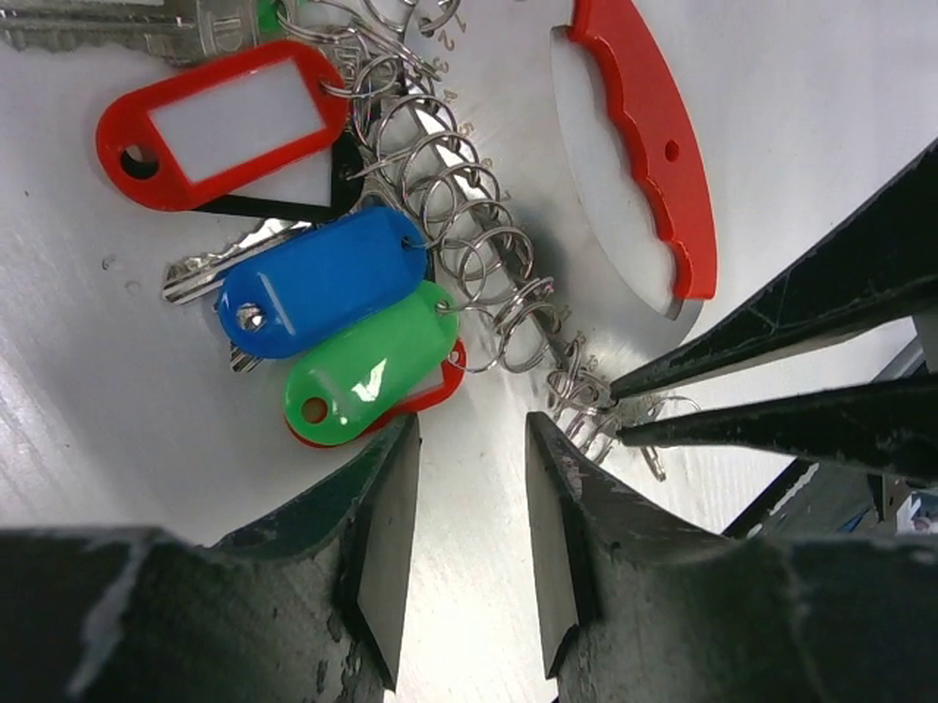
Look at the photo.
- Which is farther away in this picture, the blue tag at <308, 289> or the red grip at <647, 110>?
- The red grip.
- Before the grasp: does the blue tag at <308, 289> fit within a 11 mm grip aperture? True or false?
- False.
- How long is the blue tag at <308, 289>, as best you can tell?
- 47 mm.
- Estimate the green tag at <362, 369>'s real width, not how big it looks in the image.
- 20 mm.
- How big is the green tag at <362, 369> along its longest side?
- 48 mm.
